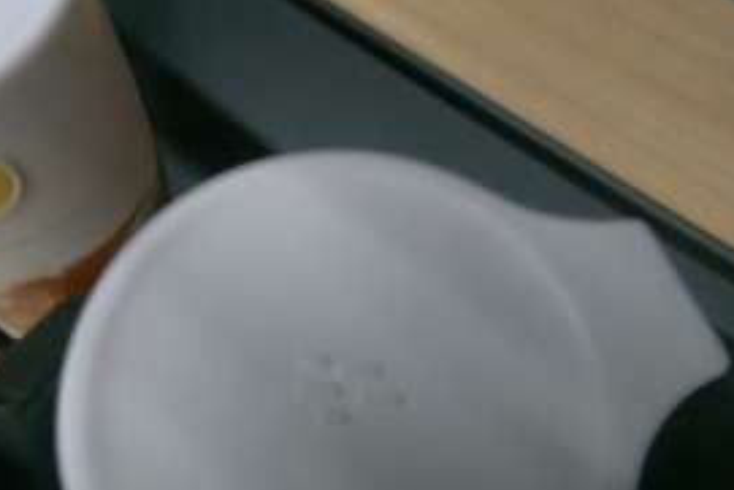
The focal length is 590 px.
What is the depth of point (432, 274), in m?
0.074
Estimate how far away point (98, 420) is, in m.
0.065
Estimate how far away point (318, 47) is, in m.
0.255
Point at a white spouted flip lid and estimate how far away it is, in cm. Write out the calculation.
Position in the image: (388, 361)
Edge pixels: (63, 374), (716, 374)
Size in pixels = 716 - 63 = 653 px
True size ~ 7.9 cm
Distance = focal length * true size / size in pixels = 590 * 7.9 / 653 = 7.1 cm
